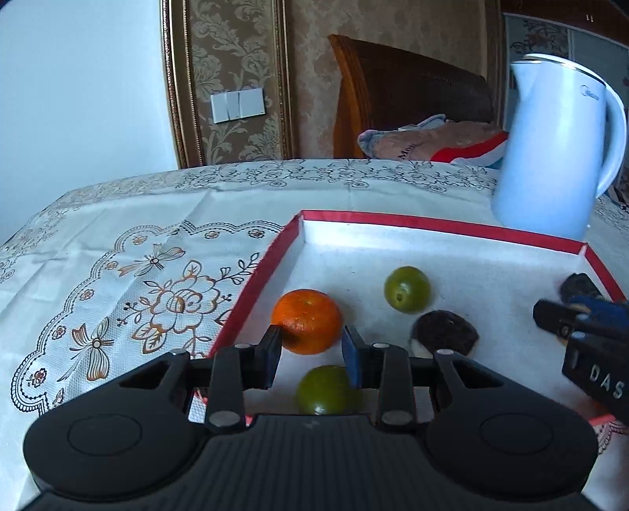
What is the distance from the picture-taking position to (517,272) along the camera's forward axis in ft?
0.741

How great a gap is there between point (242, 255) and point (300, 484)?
0.247m

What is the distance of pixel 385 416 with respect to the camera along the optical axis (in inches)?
2.41

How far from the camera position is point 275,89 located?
0.832 m

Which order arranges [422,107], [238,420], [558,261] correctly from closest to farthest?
1. [238,420]
2. [558,261]
3. [422,107]

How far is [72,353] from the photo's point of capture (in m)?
0.173

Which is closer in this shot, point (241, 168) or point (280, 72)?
point (241, 168)

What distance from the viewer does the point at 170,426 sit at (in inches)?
2.08

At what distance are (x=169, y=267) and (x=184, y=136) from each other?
61.5 centimetres

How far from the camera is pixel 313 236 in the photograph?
10.78 inches

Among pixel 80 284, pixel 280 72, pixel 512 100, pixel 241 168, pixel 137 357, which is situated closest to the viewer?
pixel 137 357

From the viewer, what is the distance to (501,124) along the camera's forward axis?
102.72 inches

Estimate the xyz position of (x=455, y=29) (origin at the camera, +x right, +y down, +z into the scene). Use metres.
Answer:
(1.003, -1.605, 1.367)

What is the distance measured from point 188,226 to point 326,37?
1.019 metres

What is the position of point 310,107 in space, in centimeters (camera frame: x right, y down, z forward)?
(-0.2, -57.8, 99.9)

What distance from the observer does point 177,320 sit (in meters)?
0.207

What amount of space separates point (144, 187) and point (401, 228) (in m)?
0.461

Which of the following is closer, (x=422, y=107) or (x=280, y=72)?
(x=280, y=72)

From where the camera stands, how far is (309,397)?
12.9cm

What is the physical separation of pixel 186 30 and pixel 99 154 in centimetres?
42.7

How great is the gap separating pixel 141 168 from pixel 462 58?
85.07 inches

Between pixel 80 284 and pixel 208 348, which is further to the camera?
pixel 80 284

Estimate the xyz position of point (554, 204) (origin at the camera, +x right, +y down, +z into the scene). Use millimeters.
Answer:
(282, -66, 249)
